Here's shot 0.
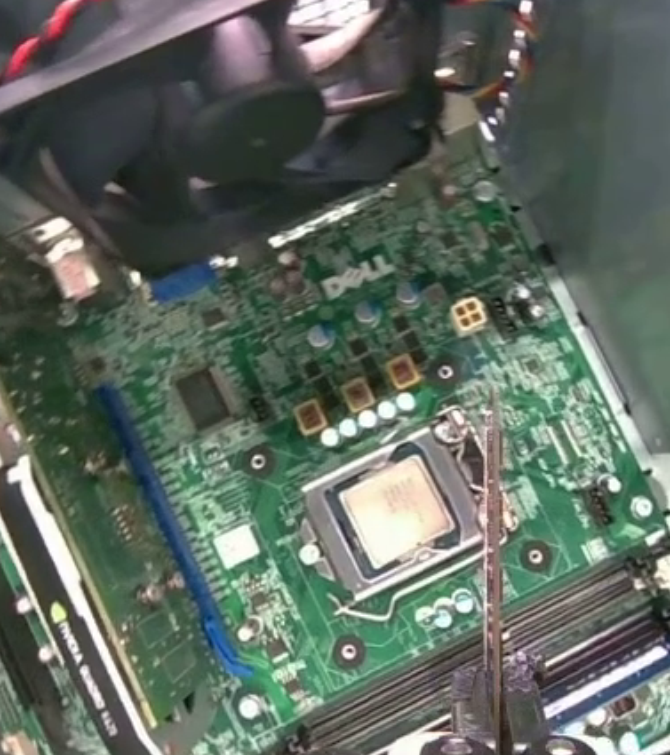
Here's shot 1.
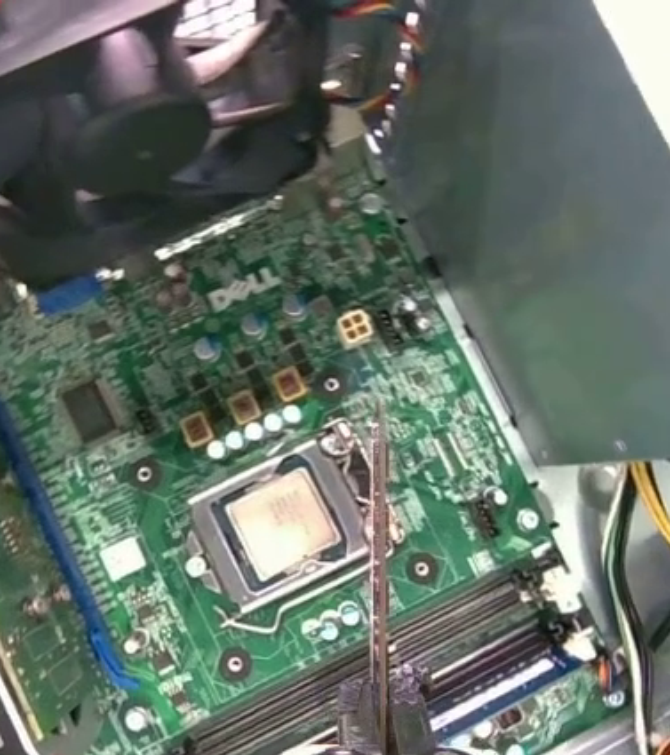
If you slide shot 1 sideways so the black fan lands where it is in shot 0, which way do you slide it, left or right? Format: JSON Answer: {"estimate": "right"}
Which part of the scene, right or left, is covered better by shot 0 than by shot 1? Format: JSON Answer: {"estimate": "left"}
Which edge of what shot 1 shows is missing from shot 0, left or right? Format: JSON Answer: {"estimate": "right"}
